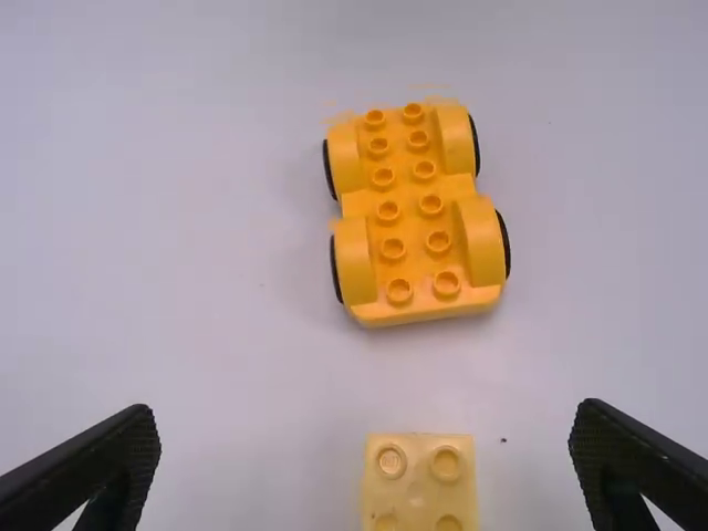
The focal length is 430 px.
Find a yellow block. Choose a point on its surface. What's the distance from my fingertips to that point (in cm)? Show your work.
Where the fingertips would meet: at (365, 426), depth: about 9.5 cm
Yellow block: at (418, 475), depth: about 12.2 cm
Forward = object depth - fingertip depth = 12.2 - 9.5 = 2.7 cm
Right of the fingertips: about 1.5 cm
Down from the fingertips: about 2.4 cm
Straight-line distance = sqrt(forward^2 + right^2 + down^2) = sqrt(2.7^2 + 1.5^2 + 2.4^2) = 3.9 cm
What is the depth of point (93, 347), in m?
0.179
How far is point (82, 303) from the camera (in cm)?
18.9
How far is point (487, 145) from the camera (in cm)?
19.6
